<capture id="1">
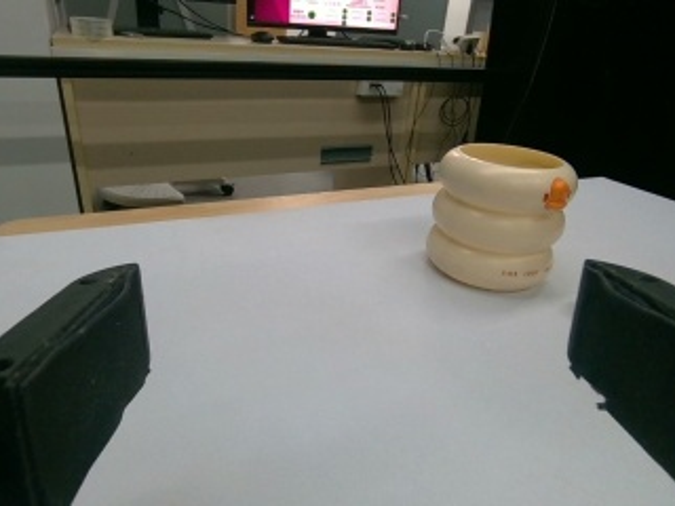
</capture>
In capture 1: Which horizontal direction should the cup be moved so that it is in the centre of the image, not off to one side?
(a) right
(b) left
b

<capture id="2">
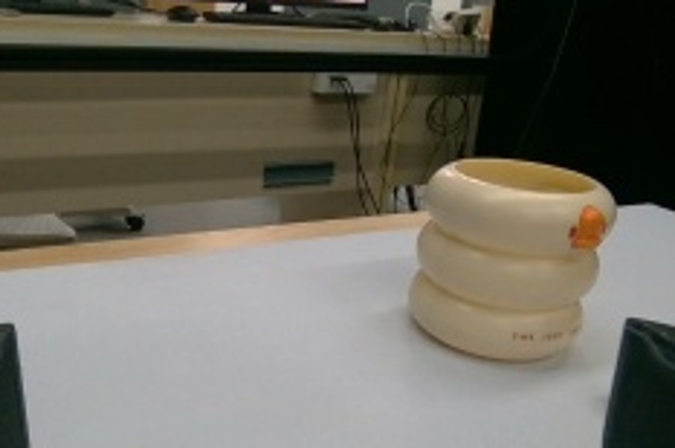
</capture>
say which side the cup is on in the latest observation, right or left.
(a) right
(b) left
a

